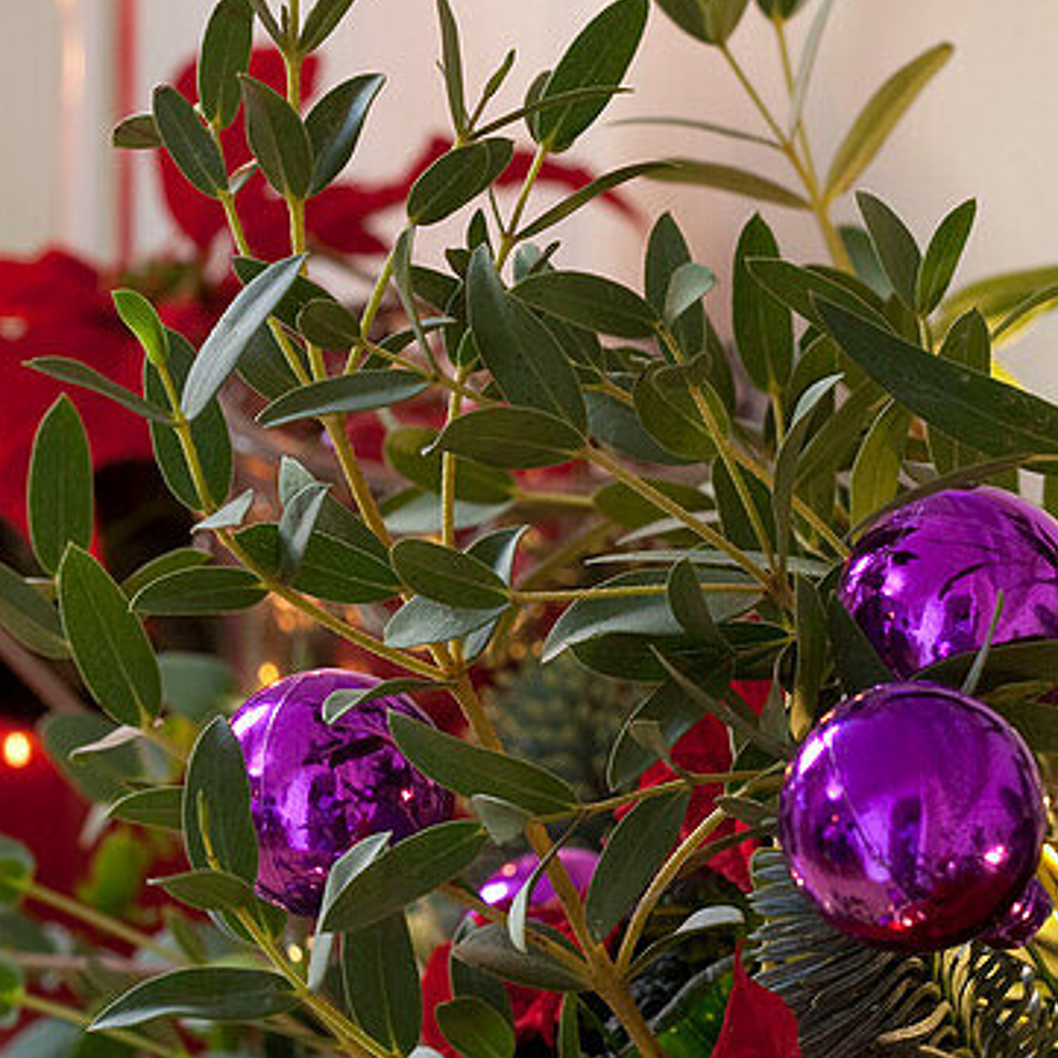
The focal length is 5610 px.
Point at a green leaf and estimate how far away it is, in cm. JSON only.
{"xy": [948, 385], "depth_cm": 75.4}
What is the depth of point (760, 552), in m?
0.80
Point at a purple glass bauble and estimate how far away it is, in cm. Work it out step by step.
Location: (912, 816)
Edge pixels: (857, 696), (968, 939)
Span in the image = sqrt((968 - 857)^2 + (939 - 696)^2) = 267 px
Real span ≈ 3.5 cm
Distance = focal length * real span / span in the image = 5610 * 3.5 / 267 = 73.5 cm
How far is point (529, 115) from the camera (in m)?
0.79
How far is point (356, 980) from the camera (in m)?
0.78
